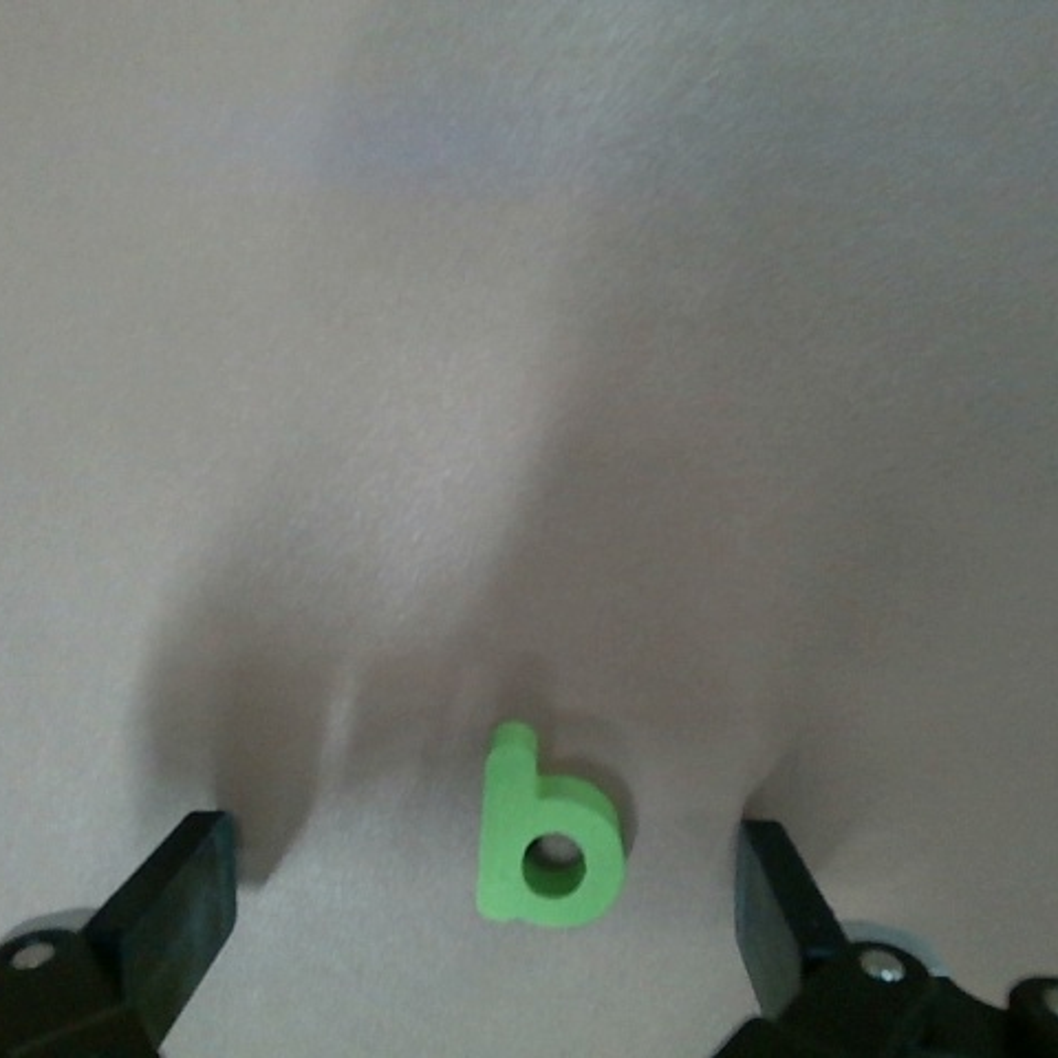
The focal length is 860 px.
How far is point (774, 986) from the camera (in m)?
0.124
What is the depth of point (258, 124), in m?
0.127
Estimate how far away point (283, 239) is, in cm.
13.0
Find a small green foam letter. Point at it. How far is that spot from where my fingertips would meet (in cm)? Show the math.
Where the fingertips would meet: at (486, 861), depth ≈ 16.4 cm
Small green foam letter: at (530, 805), depth ≈ 13.6 cm
Forward = object depth - fingertip depth = 13.6 - 16.4 = -2.8 cm
Right of the fingertips ≈ 0.9 cm
Down from the fingertips ≈ -2.0 cm
Straight-line distance = √(forward² + right² + down²) = √((-2.8)² + 0.9² + (-2.0)²) = 3.6 cm
